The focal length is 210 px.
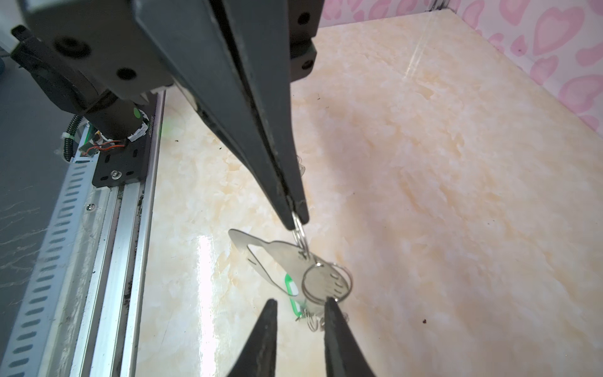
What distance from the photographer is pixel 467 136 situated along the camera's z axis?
346mm

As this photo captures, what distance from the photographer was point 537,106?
378 millimetres

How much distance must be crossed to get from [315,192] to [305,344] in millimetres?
168

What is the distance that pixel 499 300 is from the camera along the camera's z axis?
0.235 m

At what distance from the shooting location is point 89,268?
256 mm

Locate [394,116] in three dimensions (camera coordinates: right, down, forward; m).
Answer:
(0.167, -0.120, 0.371)

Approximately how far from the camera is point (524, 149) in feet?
1.095

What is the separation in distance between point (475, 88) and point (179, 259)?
569mm

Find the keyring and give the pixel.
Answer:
(286,257)

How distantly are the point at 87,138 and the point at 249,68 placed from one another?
450 mm

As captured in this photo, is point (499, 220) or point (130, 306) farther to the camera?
point (499, 220)

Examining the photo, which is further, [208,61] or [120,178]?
[120,178]

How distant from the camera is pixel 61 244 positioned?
0.885ft

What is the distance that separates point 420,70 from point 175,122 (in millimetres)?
481

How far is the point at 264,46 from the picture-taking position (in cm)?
6.6

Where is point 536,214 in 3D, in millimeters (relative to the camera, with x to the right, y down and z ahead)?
(317, 31, 282)

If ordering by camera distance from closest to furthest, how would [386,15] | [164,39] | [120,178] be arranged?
[164,39], [120,178], [386,15]

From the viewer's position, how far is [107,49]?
0.069 metres
